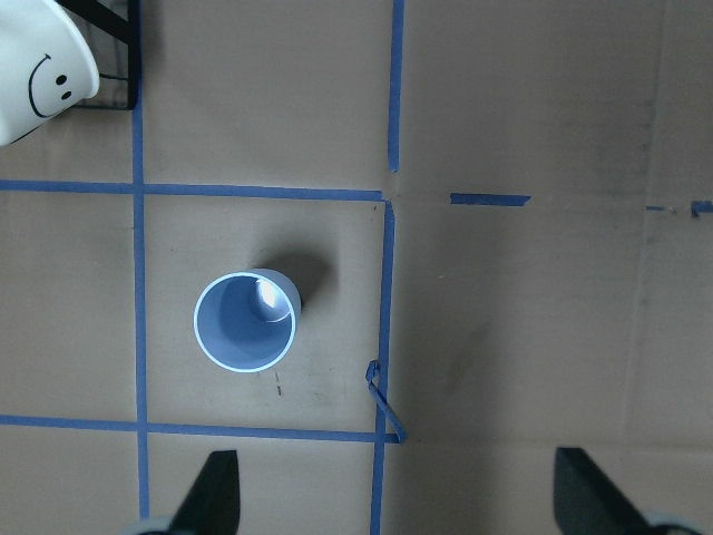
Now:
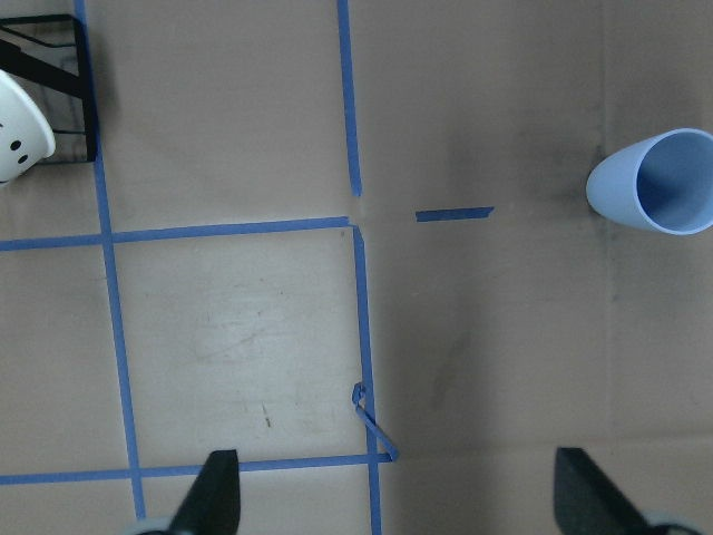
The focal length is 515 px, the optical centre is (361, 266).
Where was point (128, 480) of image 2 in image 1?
[134, 434]
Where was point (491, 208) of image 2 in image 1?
[528, 198]
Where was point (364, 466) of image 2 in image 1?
[371, 444]
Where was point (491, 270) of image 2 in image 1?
[521, 260]
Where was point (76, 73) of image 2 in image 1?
[125, 17]
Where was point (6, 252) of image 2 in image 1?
[36, 192]
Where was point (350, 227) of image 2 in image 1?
[382, 202]
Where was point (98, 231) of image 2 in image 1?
[130, 180]
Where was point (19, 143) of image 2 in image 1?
[65, 78]
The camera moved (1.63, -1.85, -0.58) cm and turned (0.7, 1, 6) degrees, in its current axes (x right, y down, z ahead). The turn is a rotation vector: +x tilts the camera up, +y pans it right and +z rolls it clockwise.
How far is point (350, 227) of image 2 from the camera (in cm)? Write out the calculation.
Match in image 1: (382, 202)
Lens distortion: small
Without the rotation = (382, 202) rotated by (-0.7, -1, -6) degrees = (367, 207)
Disparity in y = 207 - 227 = -20 px
Pixels from centre = 207 - 266 = -59 px
Depth = (focal length × move down - pixels from centre × move ahead) / disparity = (515 × (-1.85) - (-59) × (-0.58)) / (-20) = (-952.75 - 34.22) / (-20) = -986.97 / (-20) = 49.3 cm
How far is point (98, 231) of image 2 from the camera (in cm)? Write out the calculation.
Match in image 1: (130, 180)
Lens distortion: small
Without the rotation = (130, 180) rotated by (-0.7, -1, -6) degrees = (112, 211)
Disparity in y = 211 - 231 = -20 px
Pixels from centre = 211 - 266 = -55 px
Depth = (focal length × move down - pixels from centre × move ahead) / disparity = (515 × (-1.85) - (-55) × (-0.58)) / (-20) = (-952.75 - 31.9) / (-20) = -984.65 / (-20) = 49.2 cm
